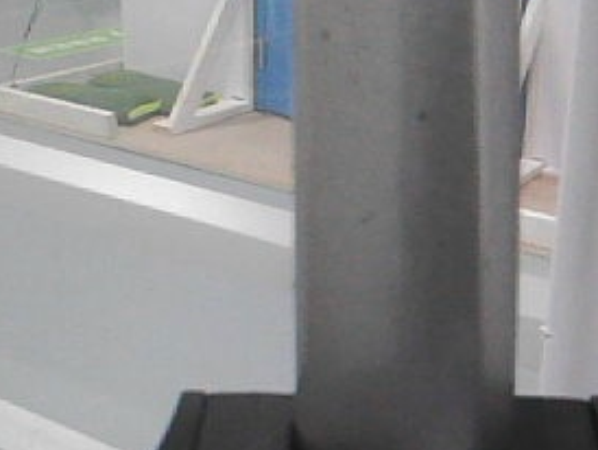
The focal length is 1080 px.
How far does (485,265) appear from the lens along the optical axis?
0.093 meters

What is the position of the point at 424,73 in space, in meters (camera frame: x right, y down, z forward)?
(0.010, -0.013, 0.089)

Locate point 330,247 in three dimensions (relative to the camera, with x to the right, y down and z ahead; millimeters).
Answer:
(3, 2, 96)

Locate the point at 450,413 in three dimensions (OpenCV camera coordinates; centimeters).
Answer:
(1.3, 1.6, 9.4)

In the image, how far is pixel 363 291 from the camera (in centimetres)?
9.5

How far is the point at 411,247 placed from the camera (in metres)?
0.093

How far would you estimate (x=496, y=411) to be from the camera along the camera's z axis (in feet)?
0.315

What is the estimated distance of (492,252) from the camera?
9.3cm

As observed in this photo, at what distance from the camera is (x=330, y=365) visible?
9.8 cm

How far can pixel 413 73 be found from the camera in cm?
9.0

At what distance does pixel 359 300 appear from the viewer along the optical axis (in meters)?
0.096

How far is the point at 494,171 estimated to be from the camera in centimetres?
9.3
